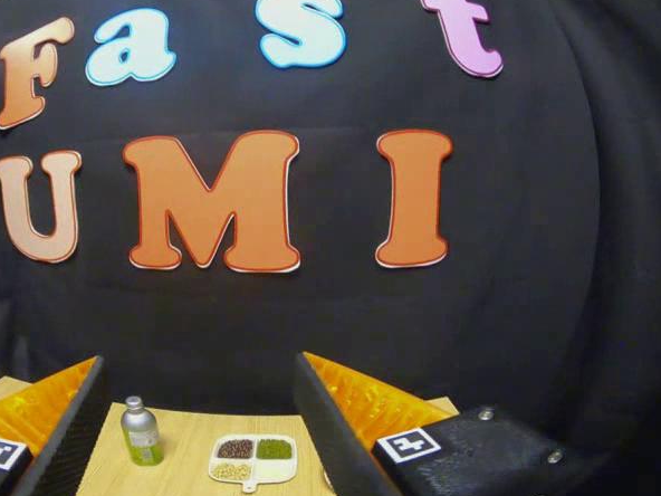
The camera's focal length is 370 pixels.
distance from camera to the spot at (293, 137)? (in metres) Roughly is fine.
0.61 metres
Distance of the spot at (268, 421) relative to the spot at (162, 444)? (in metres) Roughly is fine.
0.23 metres
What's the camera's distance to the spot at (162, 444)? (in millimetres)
578 millimetres
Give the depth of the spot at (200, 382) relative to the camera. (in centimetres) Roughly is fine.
75 centimetres
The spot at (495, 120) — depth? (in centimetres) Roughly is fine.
64 centimetres
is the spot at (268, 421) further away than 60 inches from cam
No
